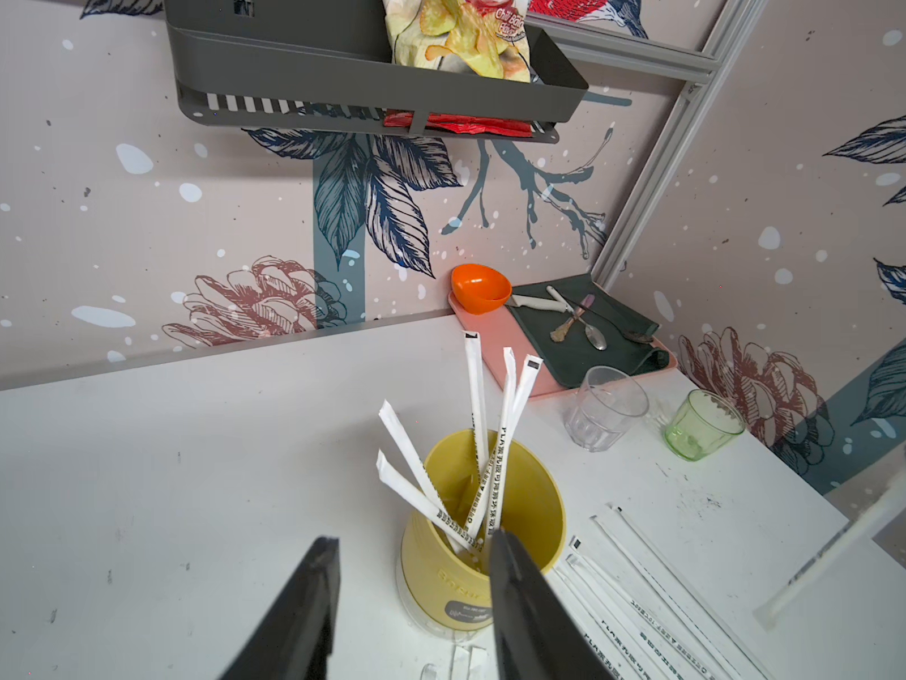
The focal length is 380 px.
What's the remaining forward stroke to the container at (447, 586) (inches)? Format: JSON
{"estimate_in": 4.2}

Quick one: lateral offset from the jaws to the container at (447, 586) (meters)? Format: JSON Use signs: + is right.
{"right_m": 0.023}

